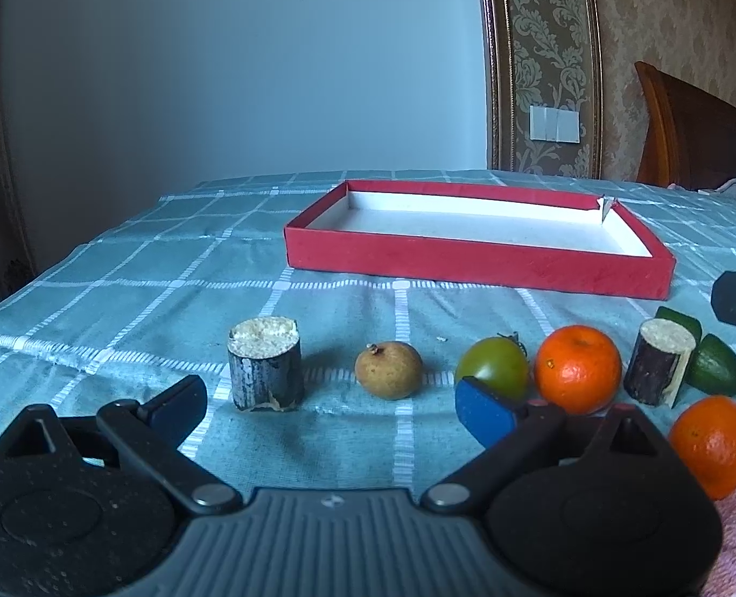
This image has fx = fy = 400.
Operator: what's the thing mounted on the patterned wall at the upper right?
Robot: a white switch plate
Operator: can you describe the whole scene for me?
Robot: it's an indoor room with a plain pale wall on the left and patterned wallpaper on the right. a checked cloth covers a flat surface, with a row of fruit and cut stalk pieces in front of an empty red box with a white inside. the dark jaws of a gripper fill the bottom of the view.
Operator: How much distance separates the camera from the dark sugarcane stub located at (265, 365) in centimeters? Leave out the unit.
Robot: 16.4
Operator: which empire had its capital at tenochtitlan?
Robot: the aztec empire
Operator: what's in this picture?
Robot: a black gripper reaches over a blue-green checked cloth with some fruit, cut stalk pieces and an open red box on it.
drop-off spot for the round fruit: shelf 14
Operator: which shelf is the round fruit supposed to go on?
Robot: shelf 14
